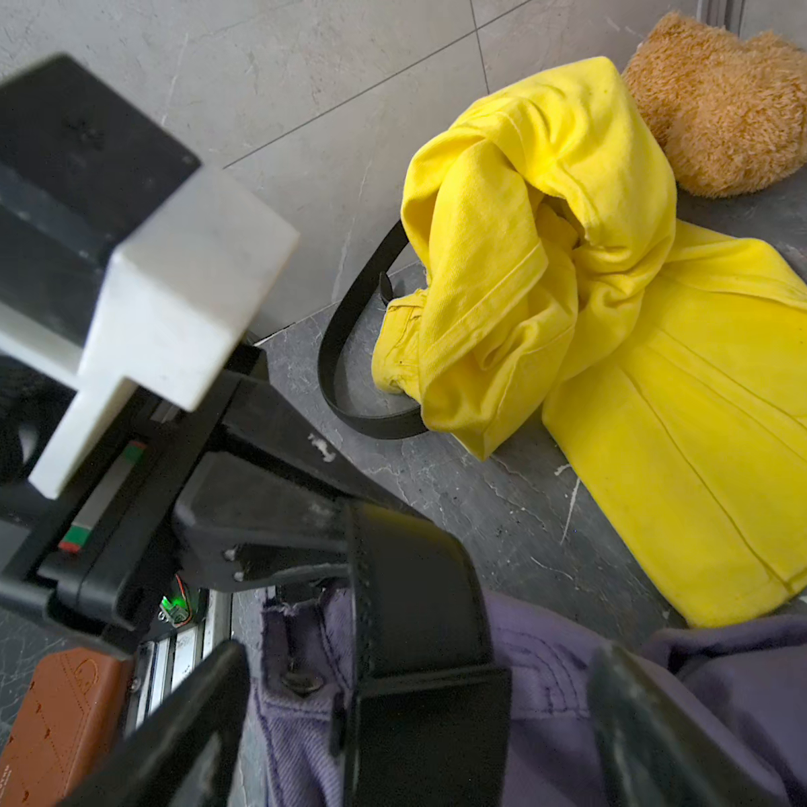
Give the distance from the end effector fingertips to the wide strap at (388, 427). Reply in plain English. About 34.1 cm straight-line.
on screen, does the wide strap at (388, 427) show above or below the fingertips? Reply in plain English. In the picture, the wide strap at (388, 427) is above the fingertips.
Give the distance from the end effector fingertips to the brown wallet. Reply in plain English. About 43.6 cm straight-line.
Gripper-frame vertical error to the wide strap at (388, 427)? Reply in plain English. It's 12.4 cm down in the gripper's frame.
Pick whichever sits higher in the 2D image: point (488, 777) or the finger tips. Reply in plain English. In the 2D image, the finger tips appear higher than point (488, 777).
